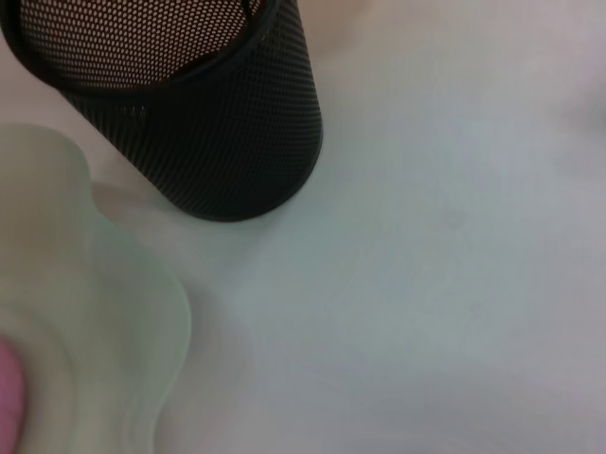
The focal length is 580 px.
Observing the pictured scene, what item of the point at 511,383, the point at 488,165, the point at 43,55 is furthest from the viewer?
the point at 488,165

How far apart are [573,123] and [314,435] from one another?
16.0 cm

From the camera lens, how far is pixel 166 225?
248mm

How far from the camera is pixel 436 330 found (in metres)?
0.218

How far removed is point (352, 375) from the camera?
0.217 meters

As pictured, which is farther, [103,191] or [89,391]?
[103,191]

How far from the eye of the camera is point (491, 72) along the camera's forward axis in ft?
0.810

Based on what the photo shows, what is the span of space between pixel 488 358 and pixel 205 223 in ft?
0.407

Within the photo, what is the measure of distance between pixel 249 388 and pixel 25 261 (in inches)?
4.36

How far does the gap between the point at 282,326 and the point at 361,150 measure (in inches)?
3.20

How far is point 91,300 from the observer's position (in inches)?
9.20

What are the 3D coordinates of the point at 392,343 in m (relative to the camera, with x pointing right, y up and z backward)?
(0.036, -0.043, -0.219)

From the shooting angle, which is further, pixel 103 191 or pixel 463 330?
pixel 103 191

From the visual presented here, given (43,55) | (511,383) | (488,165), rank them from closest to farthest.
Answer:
(43,55) → (511,383) → (488,165)

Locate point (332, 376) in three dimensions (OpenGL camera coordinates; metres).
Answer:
(0.014, -0.056, -0.218)

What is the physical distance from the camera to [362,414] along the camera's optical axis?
0.212 m

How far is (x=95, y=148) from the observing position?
0.266 metres

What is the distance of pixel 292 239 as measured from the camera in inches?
9.36

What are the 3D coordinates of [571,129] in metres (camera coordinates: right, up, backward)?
(0.110, 0.040, -0.234)

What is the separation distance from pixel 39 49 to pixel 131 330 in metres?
0.105

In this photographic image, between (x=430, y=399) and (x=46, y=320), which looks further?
(x=46, y=320)

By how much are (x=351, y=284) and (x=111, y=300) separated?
9.3cm

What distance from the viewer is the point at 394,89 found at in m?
0.252
